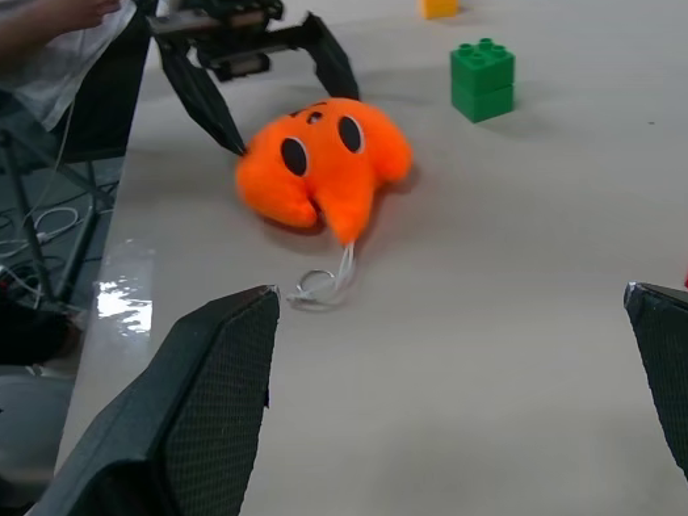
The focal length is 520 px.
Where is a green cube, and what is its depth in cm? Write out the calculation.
Pixel: (485, 64)
Opposite edges: (450, 69), (513, 62)
Apparent size = √((513 − 450)² + (69 − 62)²) = 63 px
True size ≈ 3.9 cm
Distance = focal length × true size / apparent size = 520 × 3.9 / 63 = 32.2 cm
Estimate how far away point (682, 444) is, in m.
0.082
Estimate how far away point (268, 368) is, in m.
0.093
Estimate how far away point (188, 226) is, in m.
0.286
